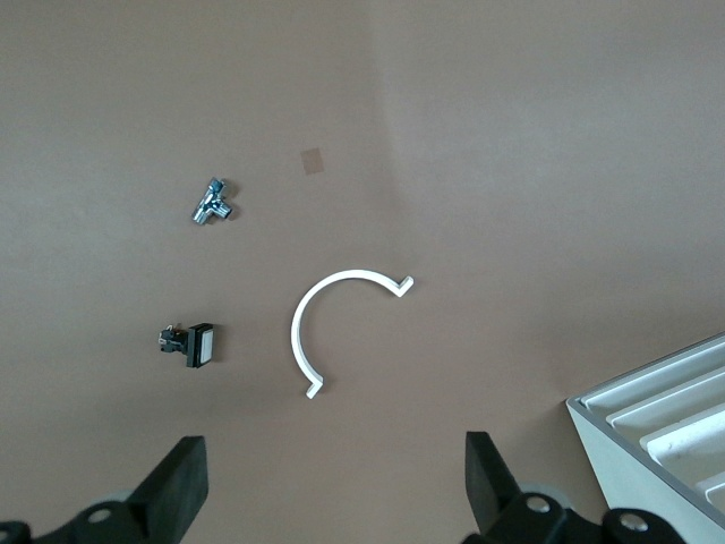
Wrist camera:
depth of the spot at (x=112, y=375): 56.5 cm
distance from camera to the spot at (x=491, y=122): 54.8 cm
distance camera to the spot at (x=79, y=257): 54.8 cm
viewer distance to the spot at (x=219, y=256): 55.4 cm
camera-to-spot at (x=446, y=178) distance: 55.4 cm
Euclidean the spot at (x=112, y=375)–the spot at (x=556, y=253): 59.8 cm
